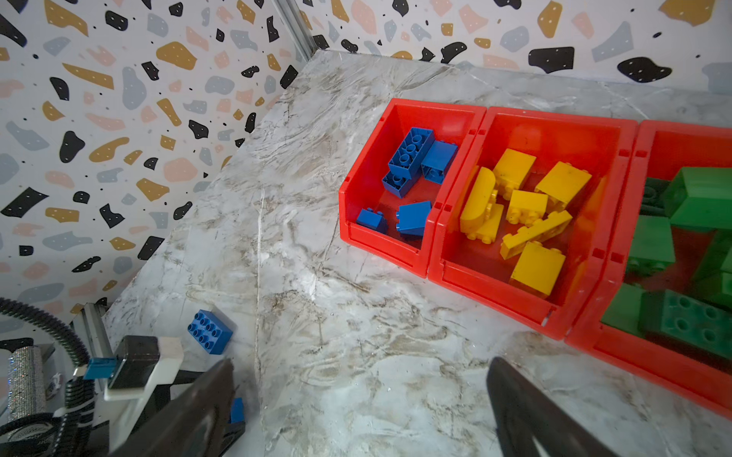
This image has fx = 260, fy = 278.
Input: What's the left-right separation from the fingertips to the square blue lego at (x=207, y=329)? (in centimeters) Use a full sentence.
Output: Lining my fingers up with the square blue lego at (x=207, y=329) takes a sideways move of 21.2 cm to the left.
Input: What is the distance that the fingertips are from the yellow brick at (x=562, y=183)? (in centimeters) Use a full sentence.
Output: The gap between the jaw tips and the yellow brick at (x=562, y=183) is about 27.7 cm.
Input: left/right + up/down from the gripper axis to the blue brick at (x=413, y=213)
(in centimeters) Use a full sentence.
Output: The gripper should go 6.6 cm to the right and 3.8 cm down.
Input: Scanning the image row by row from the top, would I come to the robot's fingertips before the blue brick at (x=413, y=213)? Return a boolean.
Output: False.
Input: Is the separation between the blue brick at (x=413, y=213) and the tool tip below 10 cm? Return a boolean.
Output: False
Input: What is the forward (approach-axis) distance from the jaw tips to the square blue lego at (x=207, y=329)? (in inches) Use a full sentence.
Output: To be level with the square blue lego at (x=207, y=329), the gripper must still advance 7.9 in.
